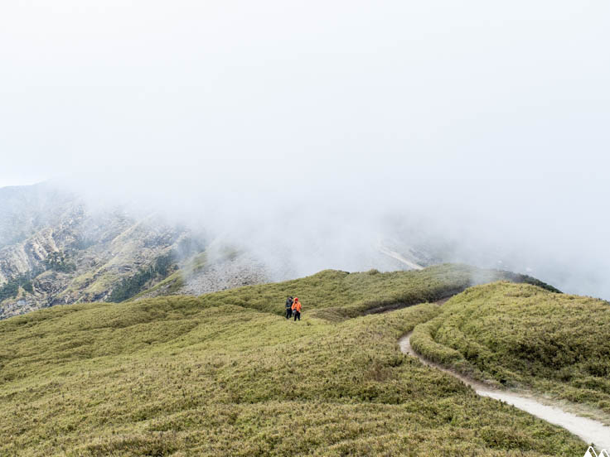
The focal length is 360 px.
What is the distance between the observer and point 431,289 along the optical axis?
74144 mm

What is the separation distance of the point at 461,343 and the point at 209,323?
41.2m

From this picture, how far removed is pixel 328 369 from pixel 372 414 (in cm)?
685

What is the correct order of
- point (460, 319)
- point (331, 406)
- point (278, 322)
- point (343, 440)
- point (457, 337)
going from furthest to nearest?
point (278, 322)
point (460, 319)
point (457, 337)
point (331, 406)
point (343, 440)

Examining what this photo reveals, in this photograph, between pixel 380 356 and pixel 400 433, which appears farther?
pixel 380 356

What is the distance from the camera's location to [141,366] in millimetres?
38257

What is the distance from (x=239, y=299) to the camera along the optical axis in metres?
75.2

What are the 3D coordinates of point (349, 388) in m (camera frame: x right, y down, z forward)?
(3.02, 11.04, 24.69)

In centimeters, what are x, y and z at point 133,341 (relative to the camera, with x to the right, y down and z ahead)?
(-2551, 1703, 5331)

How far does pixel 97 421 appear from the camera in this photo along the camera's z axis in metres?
24.0

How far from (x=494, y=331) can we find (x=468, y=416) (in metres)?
15.3

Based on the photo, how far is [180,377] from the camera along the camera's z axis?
30642 millimetres

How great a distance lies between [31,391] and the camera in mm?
34570

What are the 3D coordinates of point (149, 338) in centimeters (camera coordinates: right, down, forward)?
(-2358, 1684, 5431)

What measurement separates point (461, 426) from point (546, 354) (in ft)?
47.7

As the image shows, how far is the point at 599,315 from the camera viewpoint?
32.2 metres

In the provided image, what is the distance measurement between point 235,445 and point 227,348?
24.4 metres

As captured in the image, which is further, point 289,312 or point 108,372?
point 289,312

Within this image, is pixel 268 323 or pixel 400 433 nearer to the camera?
pixel 400 433

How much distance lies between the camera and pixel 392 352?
30.4m

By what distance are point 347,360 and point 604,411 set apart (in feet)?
51.8

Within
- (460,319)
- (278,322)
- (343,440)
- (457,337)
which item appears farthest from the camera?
(278,322)

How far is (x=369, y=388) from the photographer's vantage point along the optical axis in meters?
24.3
